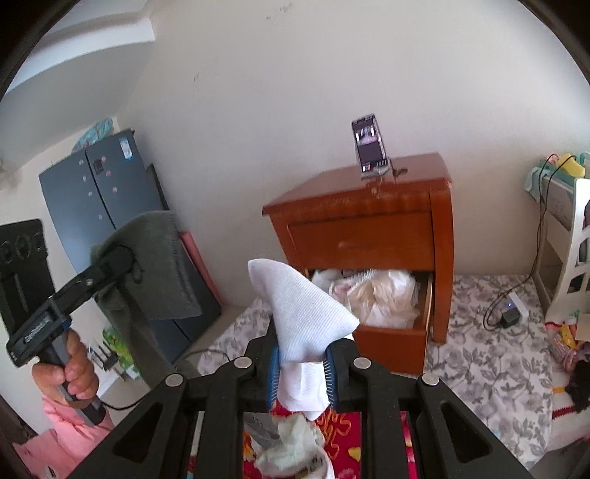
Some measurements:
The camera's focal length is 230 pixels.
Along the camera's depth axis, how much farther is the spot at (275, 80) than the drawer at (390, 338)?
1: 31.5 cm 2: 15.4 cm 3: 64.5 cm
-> 1
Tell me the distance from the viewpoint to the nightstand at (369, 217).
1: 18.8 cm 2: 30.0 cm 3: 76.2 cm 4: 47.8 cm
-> 4
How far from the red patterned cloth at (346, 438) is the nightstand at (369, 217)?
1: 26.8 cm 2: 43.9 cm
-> 2
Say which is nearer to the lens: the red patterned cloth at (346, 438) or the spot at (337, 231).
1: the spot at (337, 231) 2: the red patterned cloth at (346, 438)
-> 2
